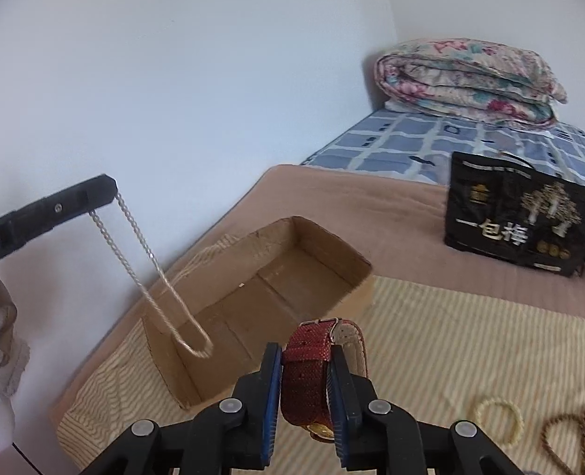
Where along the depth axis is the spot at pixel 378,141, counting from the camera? 816 mm
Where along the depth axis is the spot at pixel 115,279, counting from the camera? 436 mm
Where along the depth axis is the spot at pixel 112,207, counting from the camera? 414 mm
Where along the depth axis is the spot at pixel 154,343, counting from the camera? 306 mm
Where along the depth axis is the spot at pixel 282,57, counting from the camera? 644 mm
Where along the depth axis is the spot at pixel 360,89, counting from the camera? 990 mm
